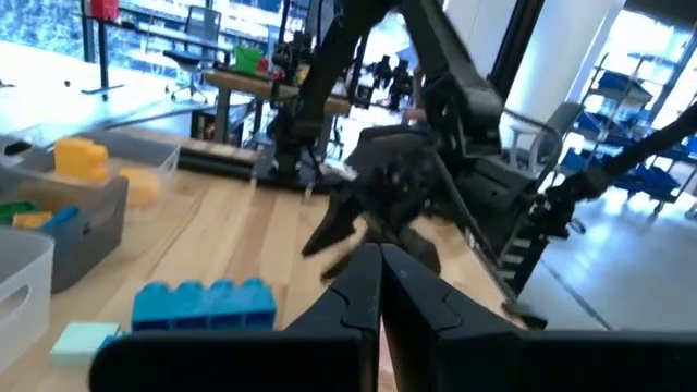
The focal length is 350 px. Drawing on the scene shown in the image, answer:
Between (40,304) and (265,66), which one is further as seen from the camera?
(265,66)

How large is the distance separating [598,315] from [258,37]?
4169mm

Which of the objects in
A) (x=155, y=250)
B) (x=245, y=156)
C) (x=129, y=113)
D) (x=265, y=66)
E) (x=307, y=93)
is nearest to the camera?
(x=155, y=250)

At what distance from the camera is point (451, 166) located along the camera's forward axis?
0.363 metres

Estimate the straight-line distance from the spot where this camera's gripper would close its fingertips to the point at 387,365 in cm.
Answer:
27.0

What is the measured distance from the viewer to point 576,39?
3467mm

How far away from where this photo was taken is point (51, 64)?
4.156 m

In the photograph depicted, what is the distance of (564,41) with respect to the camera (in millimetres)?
3475

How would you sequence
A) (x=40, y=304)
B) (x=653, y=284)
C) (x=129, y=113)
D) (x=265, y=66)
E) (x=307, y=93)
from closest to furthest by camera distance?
(x=40, y=304) < (x=307, y=93) < (x=265, y=66) < (x=653, y=284) < (x=129, y=113)

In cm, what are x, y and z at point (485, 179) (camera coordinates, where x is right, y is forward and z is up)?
(13.4, 35.0, 2.0)

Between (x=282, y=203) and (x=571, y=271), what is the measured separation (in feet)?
8.576

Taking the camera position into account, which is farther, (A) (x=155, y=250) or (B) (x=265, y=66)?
(B) (x=265, y=66)

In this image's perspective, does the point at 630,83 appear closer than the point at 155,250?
No

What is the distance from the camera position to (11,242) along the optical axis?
0.297m

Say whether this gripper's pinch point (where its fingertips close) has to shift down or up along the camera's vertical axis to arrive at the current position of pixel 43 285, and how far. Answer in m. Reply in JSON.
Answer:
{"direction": "down", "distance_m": 0.052}

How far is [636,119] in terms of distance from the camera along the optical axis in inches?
144.25

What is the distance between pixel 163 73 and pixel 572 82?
4.593 meters

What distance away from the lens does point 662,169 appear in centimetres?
404.5

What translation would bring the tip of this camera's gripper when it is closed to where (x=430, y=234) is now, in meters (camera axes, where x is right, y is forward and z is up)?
(0.141, 0.558, -0.048)

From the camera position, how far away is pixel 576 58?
3.521 metres

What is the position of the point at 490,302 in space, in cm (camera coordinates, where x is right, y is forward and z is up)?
(20.2, 50.6, -14.8)

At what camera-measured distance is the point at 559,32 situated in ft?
11.325

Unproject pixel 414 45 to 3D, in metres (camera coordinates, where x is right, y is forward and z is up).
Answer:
(0.074, 0.408, 0.179)

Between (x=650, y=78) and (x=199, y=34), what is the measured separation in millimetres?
5027

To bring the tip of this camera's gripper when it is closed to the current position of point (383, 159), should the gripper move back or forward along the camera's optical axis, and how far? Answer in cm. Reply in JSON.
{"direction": "forward", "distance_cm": 23.1}

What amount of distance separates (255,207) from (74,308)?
0.304m

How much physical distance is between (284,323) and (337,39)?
408 mm
